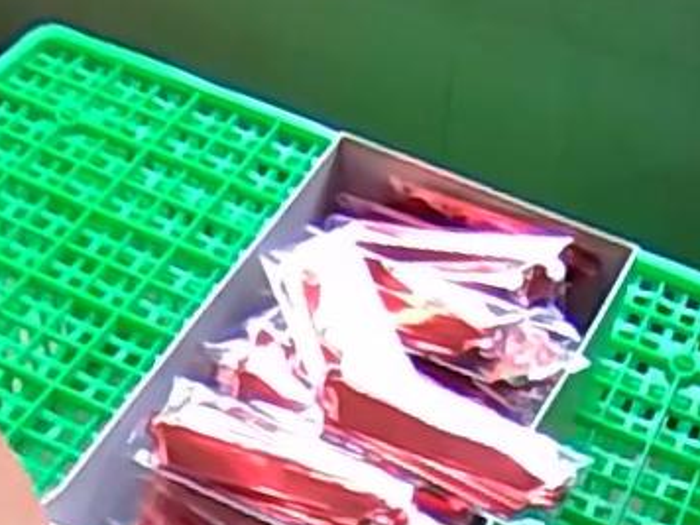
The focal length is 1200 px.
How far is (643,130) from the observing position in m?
1.310

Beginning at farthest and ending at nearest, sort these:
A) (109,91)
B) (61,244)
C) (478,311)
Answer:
(109,91)
(61,244)
(478,311)

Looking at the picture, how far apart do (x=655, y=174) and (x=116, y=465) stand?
34.71 inches

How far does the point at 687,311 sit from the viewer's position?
2.653 feet

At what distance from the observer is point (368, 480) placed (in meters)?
0.594

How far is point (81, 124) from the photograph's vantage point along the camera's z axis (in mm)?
933

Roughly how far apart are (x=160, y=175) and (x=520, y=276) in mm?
320

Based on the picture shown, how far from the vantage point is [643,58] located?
48.43 inches

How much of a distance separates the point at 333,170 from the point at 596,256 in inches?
6.68

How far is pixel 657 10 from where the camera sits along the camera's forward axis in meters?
1.161

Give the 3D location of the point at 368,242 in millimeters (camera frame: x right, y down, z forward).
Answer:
(12, -11, 714)

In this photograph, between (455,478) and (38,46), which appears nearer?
(455,478)

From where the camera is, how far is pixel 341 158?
0.750 m

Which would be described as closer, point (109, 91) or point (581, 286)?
point (581, 286)

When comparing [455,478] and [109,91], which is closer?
[455,478]

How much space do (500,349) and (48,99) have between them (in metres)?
0.464

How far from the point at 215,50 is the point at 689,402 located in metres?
0.759

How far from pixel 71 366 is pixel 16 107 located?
10.22 inches

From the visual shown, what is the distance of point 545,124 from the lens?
135.7 cm

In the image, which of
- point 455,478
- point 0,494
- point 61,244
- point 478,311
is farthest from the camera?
point 61,244

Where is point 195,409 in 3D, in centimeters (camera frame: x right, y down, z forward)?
(-8.0, 7.7, 62.7)

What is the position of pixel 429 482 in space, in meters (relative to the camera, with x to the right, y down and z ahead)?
(0.040, 0.109, 0.586)

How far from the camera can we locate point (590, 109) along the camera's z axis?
1321mm
